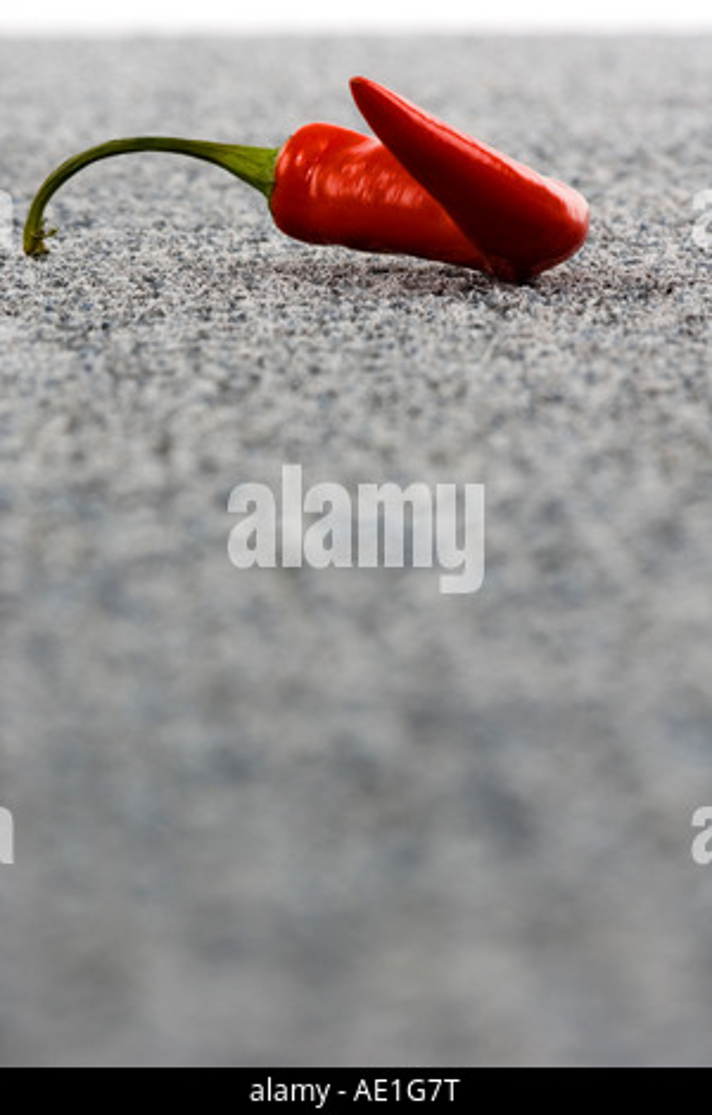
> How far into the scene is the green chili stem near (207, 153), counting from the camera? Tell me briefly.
312 millimetres, roughly.
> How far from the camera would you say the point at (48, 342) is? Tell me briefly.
Roughly 275 millimetres.
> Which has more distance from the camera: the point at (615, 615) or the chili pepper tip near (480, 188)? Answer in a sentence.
The more distant is the chili pepper tip near (480, 188).
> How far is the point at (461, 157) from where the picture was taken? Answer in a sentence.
I'd say 297 millimetres.
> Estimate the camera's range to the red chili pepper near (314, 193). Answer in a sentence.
The camera is 310 millimetres from the red chili pepper near (314, 193).
